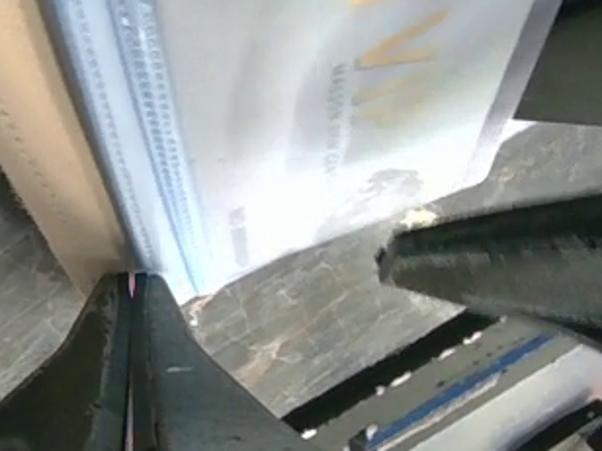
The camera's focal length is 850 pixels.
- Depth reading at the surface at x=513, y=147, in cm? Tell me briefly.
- It's roughly 21.8 centimeters from the lens.
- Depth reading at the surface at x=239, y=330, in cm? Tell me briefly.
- It's roughly 20.8 centimeters from the lens.
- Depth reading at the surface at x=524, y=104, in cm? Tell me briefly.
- It's roughly 15.3 centimeters from the lens.
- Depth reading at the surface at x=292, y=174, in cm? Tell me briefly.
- It's roughly 13.4 centimeters from the lens.
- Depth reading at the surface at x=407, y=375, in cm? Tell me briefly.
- It's roughly 33.5 centimeters from the lens.
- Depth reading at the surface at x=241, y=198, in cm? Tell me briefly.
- It's roughly 13.2 centimeters from the lens.
